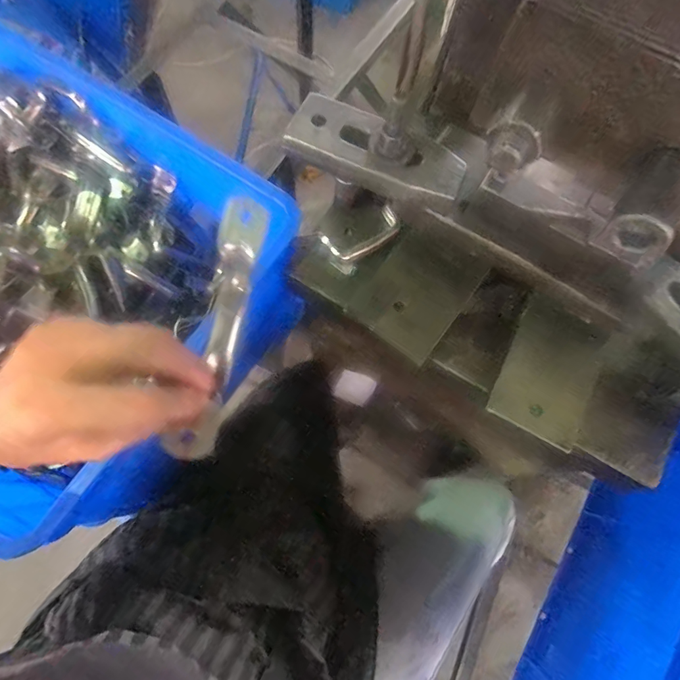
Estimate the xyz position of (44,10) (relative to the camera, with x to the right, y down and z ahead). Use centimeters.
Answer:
(-45.9, -51.1, 65.1)

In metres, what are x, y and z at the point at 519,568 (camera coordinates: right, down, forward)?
(0.432, 0.551, 1.011)

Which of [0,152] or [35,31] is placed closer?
[0,152]

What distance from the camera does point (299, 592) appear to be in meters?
0.374

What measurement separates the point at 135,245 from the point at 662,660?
1.964ft

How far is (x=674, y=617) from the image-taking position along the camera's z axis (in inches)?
12.93

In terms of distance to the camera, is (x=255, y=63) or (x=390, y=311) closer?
(x=390, y=311)

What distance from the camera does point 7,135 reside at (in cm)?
43.0

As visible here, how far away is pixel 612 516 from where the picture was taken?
1.481 ft

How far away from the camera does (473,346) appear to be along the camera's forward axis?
38.2cm

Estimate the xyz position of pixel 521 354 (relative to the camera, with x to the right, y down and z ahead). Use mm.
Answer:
(153, 12, 355)

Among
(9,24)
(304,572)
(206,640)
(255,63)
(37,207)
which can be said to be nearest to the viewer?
(206,640)

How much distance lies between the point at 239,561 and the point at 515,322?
32.3 centimetres

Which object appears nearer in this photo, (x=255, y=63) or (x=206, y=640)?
(x=206, y=640)

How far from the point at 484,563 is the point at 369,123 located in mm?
499

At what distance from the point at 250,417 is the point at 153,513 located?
0.452 ft

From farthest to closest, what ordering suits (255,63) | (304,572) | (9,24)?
(255,63) > (9,24) > (304,572)

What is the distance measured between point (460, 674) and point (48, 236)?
0.999m

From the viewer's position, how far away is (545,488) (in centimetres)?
108.4

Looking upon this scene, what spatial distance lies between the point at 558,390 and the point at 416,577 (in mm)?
272

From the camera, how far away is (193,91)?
49.63 inches

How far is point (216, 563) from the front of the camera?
0.370 meters

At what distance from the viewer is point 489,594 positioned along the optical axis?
2.826 ft
